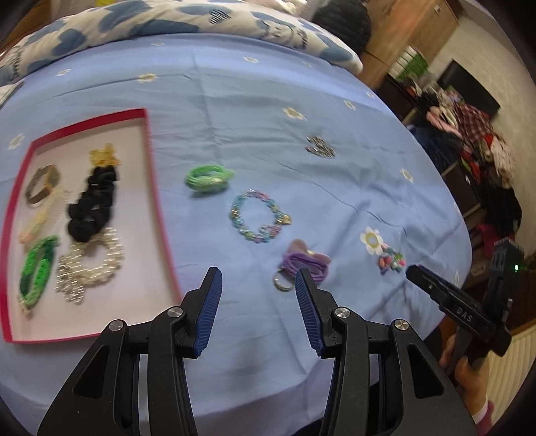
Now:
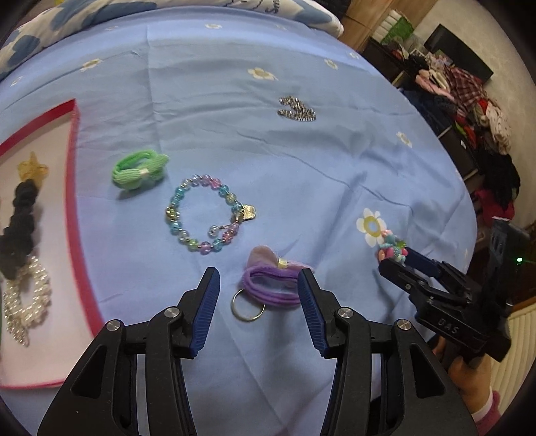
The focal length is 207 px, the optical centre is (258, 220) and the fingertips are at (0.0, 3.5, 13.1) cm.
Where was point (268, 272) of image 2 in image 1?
[301, 258]
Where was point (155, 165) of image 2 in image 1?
[225, 177]
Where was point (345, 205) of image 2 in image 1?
[353, 222]
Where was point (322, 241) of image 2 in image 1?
[335, 245]
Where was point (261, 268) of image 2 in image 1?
[297, 254]
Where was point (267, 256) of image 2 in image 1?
[301, 246]
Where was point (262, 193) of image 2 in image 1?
[297, 208]
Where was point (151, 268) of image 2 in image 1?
[218, 248]
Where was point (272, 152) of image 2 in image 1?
[302, 180]
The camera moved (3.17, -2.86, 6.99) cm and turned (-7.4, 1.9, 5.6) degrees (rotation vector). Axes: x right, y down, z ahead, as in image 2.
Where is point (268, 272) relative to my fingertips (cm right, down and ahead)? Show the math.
Match in image 1: (301, 258)
Lens distortion: small
Without the rotation = (301, 258) rotated by (7.4, -1.9, -5.6) degrees = (295, 227)
Parallax in y = 227 - 272 = -45 px
Pixels from centre = 227 - 220 = 7 px
Depth = (focal length × move down - pixels from centre × move ahead) / parallax = (207 × (-2.86) - 7 × 6.99) / (-45) = (-592.02 - 48.93) / (-45) = -640.95 / (-45) = 14.2 cm
Right of the camera = (x - centre x) × depth / focal length = (268 - 258) × 14.2 / 207 = 0.7 cm
Down from the camera = (y - centre y) × depth / focal length = (272 - 220) × 14.2 / 207 = 3.6 cm
From the fingertips = (right, down, depth) - fingertips = (0.7, 3.6, 14.2) - (0.0, 3.5, 13.1) = (0.7, 0.1, 1.1) cm
Is that point where the fingertips would close? maybe
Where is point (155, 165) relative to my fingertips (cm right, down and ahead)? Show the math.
Match in image 1: (225, 177)
Lens distortion: too large to triangulate
Estimated depth ≈ 14.6 cm
Right of the camera ≈ -8.2 cm
Down from the camera ≈ -4.4 cm
From the fingertips = (right, down, depth) - fingertips = (-8.2, -4.4, 14.6) - (0.0, 3.5, 13.1) = (-8.2, -7.9, 1.5) cm
Is that point where the fingertips would close? no
